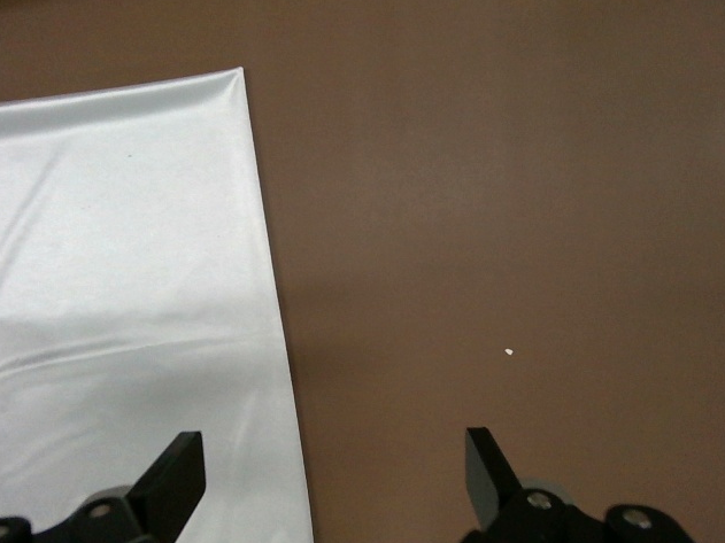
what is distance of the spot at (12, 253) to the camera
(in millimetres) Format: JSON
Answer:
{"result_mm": 576}
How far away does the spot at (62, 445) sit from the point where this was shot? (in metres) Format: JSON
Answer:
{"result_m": 0.60}
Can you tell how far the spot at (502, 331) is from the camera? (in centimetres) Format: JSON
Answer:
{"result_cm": 59}
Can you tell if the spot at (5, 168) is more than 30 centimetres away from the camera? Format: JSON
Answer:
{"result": true}
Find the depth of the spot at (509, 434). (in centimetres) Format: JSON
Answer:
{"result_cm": 60}
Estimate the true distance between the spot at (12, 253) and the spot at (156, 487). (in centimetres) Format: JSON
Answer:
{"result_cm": 62}
